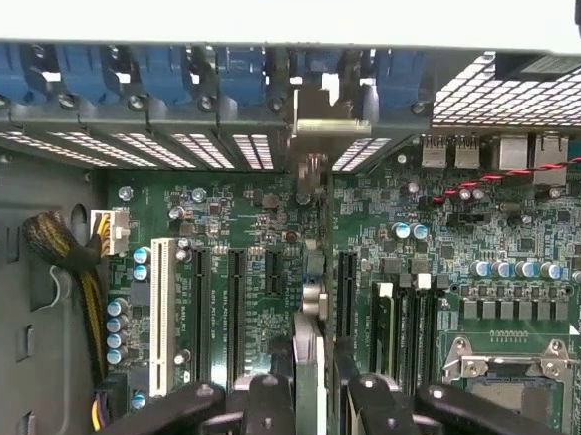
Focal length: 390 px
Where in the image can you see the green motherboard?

<260, 236>

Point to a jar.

I can't tell, because I don't see any jar.

